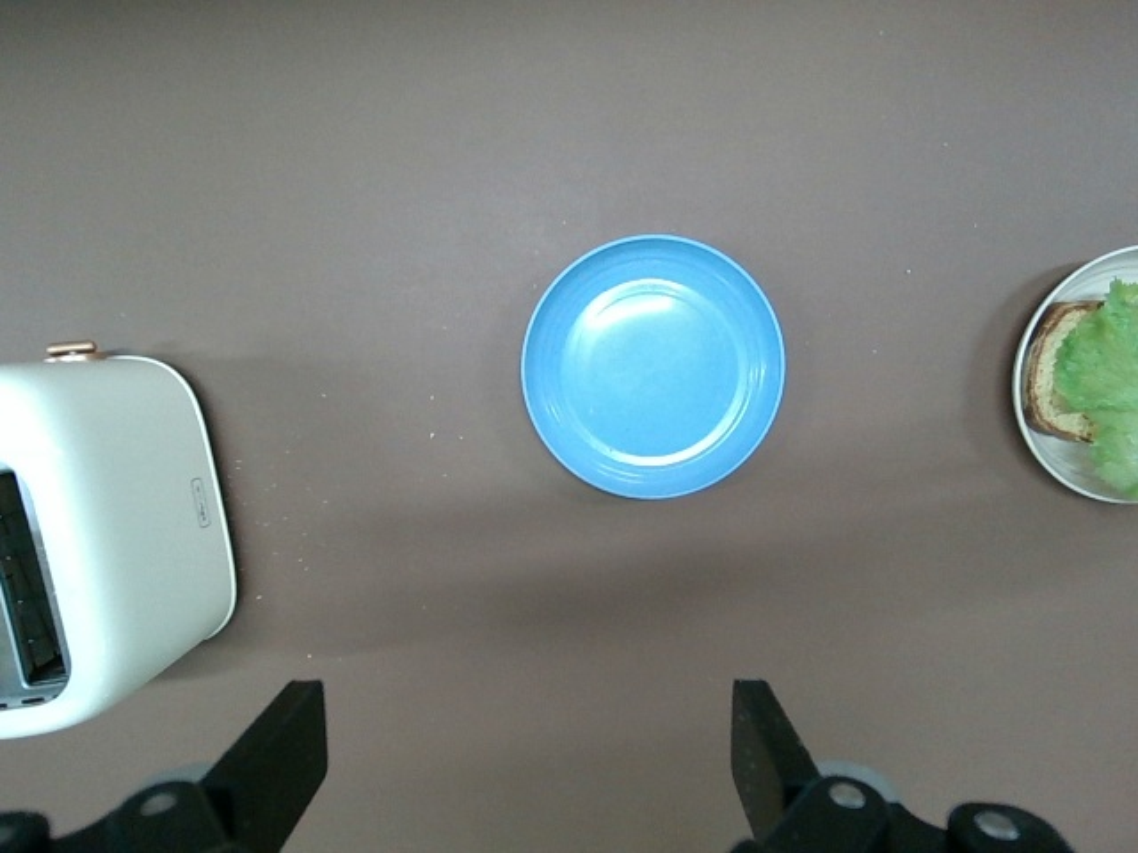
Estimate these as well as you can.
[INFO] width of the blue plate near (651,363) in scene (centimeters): 20.0
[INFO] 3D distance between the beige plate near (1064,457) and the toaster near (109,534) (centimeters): 68.1
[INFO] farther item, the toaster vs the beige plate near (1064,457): beige plate
